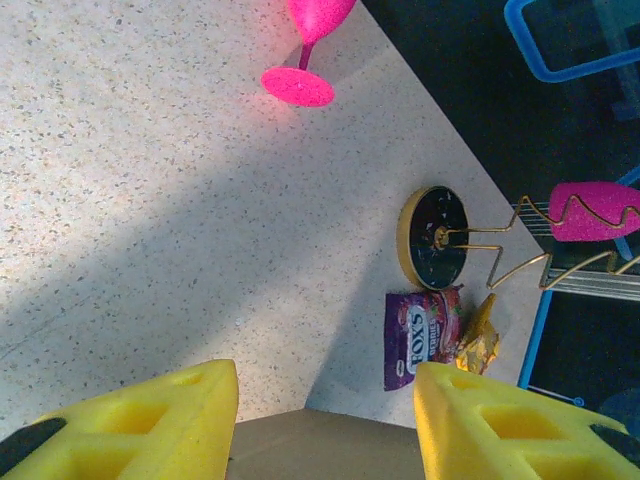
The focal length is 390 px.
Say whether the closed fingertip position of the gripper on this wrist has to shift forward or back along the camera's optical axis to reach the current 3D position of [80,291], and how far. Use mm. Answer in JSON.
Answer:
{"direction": "forward", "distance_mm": 220}

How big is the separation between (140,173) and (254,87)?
14.9cm

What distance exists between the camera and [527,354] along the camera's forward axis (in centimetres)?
82.6

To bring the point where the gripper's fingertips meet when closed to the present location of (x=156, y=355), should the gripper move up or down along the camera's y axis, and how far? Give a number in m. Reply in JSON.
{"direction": "down", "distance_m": 0.071}

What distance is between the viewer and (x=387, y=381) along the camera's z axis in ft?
1.777

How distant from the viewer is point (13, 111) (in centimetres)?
28.3

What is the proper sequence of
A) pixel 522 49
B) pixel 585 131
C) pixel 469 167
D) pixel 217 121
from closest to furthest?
pixel 217 121 < pixel 522 49 < pixel 585 131 < pixel 469 167

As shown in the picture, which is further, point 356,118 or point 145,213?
point 356,118

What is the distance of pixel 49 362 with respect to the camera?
0.988 ft

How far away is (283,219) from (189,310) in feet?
0.451

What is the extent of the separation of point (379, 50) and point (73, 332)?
47.5 cm

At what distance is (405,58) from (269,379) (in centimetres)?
46.1

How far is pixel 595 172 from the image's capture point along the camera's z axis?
1.937ft

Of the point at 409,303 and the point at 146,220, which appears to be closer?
the point at 146,220

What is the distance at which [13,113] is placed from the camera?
283 mm

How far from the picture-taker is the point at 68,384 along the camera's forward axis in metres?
0.309

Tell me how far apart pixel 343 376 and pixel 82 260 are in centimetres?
32.6

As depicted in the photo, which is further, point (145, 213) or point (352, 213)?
point (352, 213)

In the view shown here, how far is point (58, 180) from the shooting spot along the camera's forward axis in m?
0.302

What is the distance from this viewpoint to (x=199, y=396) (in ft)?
0.234

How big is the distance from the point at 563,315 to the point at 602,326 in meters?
0.076

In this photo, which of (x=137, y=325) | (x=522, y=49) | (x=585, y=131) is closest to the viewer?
(x=137, y=325)

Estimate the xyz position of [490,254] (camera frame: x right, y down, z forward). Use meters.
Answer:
(0.307, 0.027, 0.699)

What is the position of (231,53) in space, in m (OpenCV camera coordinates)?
(-0.088, -0.186, 0.387)

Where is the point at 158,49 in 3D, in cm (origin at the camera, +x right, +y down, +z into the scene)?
(-14.4, -16.9, 34.4)

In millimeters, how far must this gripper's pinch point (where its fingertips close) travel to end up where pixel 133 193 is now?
301

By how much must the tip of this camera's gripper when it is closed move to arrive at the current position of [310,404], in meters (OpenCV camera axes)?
(-0.012, 0.162, 0.369)
